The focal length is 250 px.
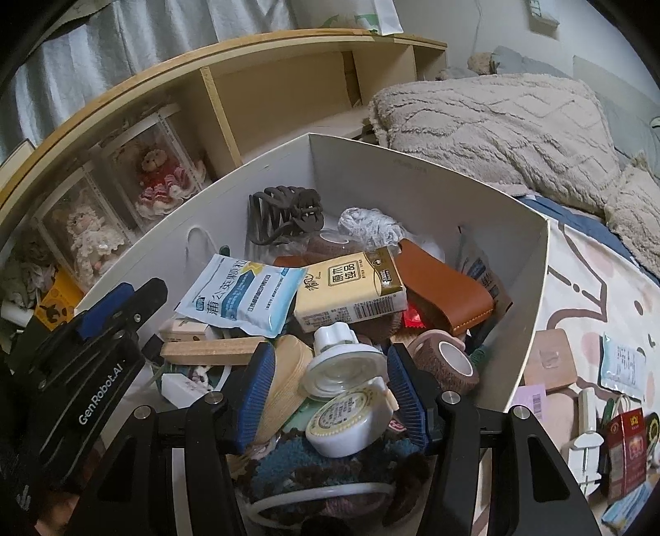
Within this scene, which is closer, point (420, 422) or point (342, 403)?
point (420, 422)

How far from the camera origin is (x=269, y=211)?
0.238 meters

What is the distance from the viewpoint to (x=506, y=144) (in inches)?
12.37

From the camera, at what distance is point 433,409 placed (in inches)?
2.75

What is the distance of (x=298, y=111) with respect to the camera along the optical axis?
26.44 inches

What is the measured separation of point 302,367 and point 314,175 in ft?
0.768

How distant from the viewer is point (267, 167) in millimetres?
240

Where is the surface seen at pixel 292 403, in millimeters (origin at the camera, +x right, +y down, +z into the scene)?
(-25, 76, 149)

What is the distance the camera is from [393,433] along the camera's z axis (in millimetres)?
118

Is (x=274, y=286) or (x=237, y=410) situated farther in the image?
(x=274, y=286)

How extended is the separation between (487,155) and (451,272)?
0.939ft

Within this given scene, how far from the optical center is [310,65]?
60.3cm

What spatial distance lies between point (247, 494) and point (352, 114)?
3.069 ft

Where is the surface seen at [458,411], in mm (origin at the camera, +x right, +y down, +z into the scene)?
(39, 40, 65)

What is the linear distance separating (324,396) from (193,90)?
0.485 m

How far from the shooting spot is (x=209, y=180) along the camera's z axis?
44.9cm

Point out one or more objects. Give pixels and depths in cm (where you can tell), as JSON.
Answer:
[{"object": "wooden tile", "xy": [548, 358]}, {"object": "white disc", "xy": [351, 420], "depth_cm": 11.2}, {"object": "bed", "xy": [597, 288]}]

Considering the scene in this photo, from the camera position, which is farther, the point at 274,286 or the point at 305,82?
the point at 305,82
